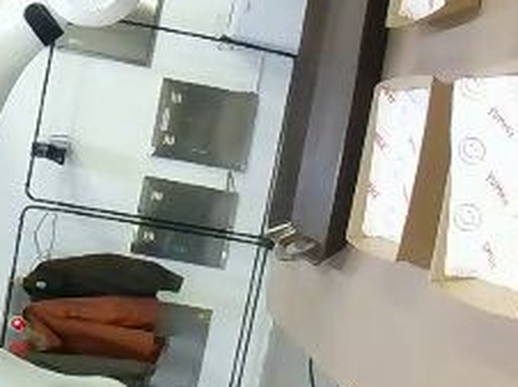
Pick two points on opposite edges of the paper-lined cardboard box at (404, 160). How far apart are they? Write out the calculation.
Real span ≈ 15.0 cm
Opposite edges: (387, 260), (420, 77)
Apparent span = √((420 - 387)² + (260 - 77)²) = 186 px
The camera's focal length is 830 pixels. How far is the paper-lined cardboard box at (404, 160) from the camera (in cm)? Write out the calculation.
Depth = focal length · real span / apparent span = 830 · 15.0 / 186 = 66.9 cm
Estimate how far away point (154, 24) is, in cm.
430.4
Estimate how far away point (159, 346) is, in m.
4.24
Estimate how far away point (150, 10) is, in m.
4.30
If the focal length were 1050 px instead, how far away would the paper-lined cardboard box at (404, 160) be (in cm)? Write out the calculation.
Depth = focal length · real span / apparent span = 1050 · 15.0 / 186 = 84.7 cm
